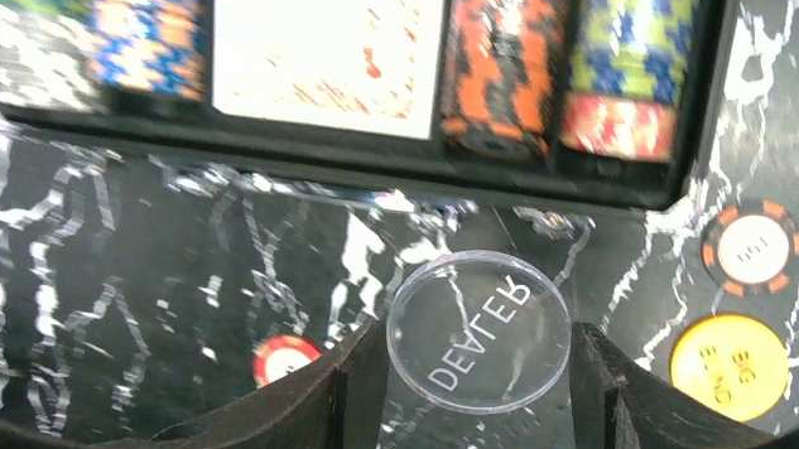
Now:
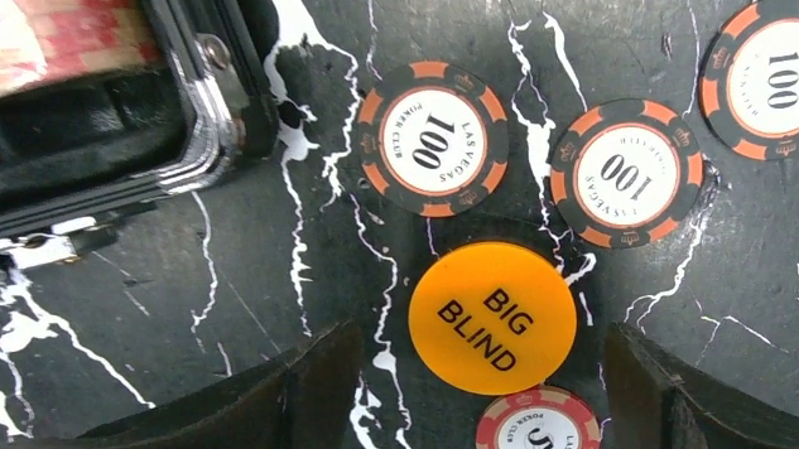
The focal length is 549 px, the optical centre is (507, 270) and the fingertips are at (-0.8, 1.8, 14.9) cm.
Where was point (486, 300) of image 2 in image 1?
[733, 354]
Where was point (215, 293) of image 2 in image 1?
[561, 280]
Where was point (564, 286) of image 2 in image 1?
[785, 366]
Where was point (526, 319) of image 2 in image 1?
[751, 375]
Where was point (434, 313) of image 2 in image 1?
[696, 348]
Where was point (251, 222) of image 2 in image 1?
[613, 249]
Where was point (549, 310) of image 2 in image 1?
[768, 376]
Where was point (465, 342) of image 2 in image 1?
[705, 373]
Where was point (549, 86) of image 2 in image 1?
out of view
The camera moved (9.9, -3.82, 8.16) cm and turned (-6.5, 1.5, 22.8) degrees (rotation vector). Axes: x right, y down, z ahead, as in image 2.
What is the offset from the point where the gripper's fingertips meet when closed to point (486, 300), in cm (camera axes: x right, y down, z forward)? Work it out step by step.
Match in image 1: (733, 354)
Lens distortion: small
Without the rotation = (733, 354) rotated by (6.5, -1.5, -22.8) degrees = (719, 202)
Shift in x = 719 - 486 = 233 px
Pixels from centre = 719 - 507 = 212 px
Depth = (focal length * move right - pixels from centre * move ahead) / shift = (549 * 9.9 - 212 * 8.16) / 233 = (5435.1 - 1729.92) / 233 = 3705.18 / 233 = 15.9 cm
Right of the camera = (x - centre x) * depth / focal length = (486 - 507) * 15.9 / 549 = -0.6 cm
Down from the camera = (y - centre y) * depth / focal length = (300 - 270) * 15.9 / 549 = 0.9 cm
From the fingertips = (right, down, depth) - fingertips = (-0.6, 0.9, 15.9) - (-0.8, 1.8, 14.9) = (0.2, -0.9, 1.0) cm
Between the fingers? maybe
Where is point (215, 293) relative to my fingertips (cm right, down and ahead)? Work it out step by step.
Match in image 1: (561, 280)
Lens distortion: small
Without the rotation = (561, 280) rotated by (6.5, -1.5, -22.8) degrees = (535, 200)
Shift in x = 535 - 215 = 320 px
Pixels from centre = 535 - 507 = 28 px
Depth = (focal length * move right - pixels from centre * move ahead) / shift = (549 * 9.9 - 28 * 8.16) / 320 = (5435.1 - 228.48) / 320 = 5206.62 / 320 = 16.3 cm
Right of the camera = (x - centre x) * depth / focal length = (215 - 507) * 16.3 / 549 = -8.7 cm
Down from the camera = (y - centre y) * depth / focal length = (293 - 270) * 16.3 / 549 = 0.7 cm
From the fingertips = (right, down, depth) - fingertips = (-8.7, 0.7, 16.3) - (-0.8, 1.8, 14.9) = (-7.9, -1.1, 1.4) cm
Between the fingers? no
